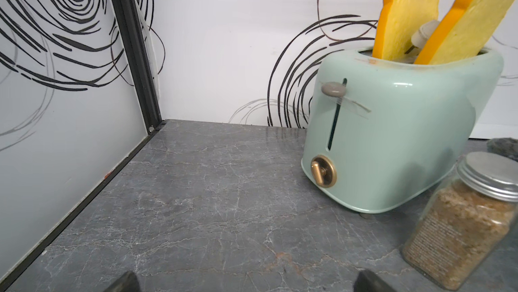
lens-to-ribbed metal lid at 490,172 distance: 168 mm
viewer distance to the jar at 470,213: 177 mm
